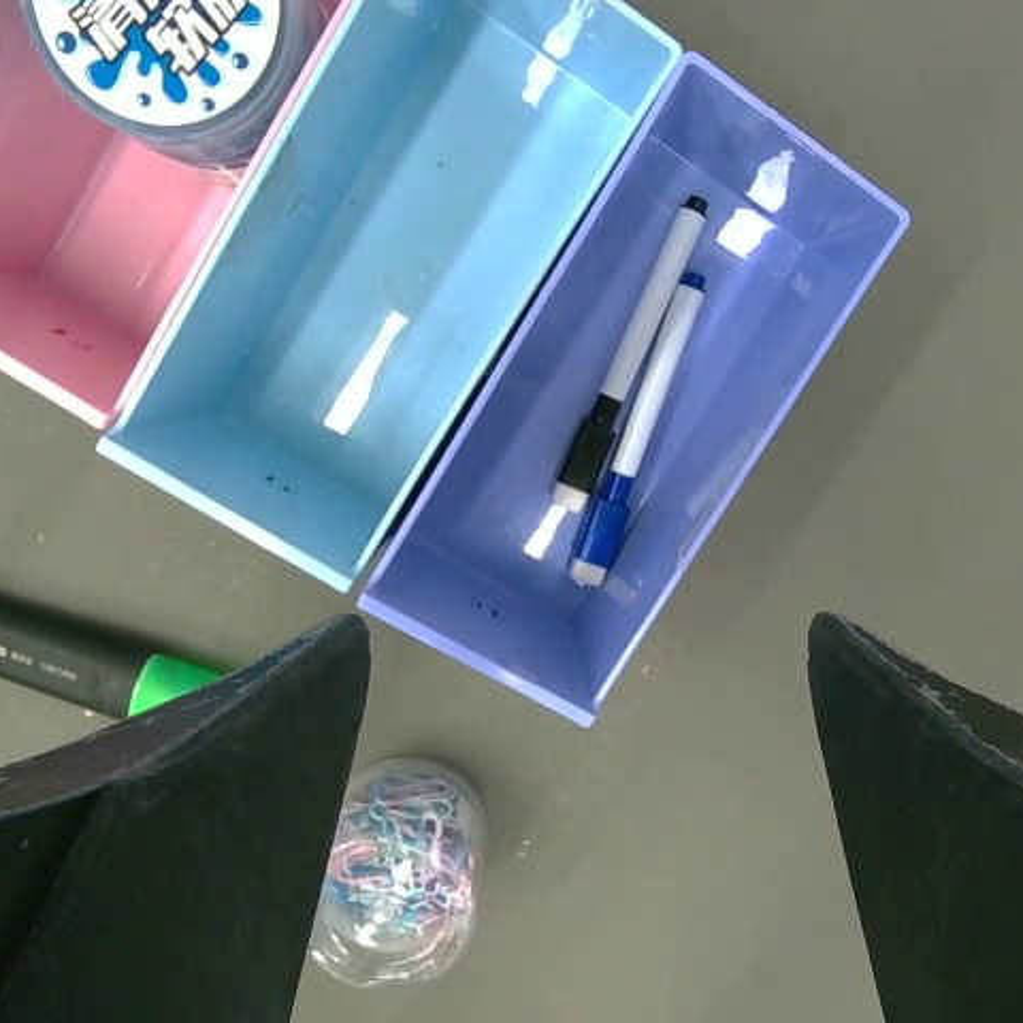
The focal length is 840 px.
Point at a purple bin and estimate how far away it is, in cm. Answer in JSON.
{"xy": [472, 580], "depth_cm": 28.7}
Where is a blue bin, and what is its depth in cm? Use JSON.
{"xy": [452, 137], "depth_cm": 27.1}
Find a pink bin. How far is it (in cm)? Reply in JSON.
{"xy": [69, 233], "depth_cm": 27.0}
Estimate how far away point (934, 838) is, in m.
0.09
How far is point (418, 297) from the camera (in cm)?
28.0
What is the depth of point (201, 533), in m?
0.29
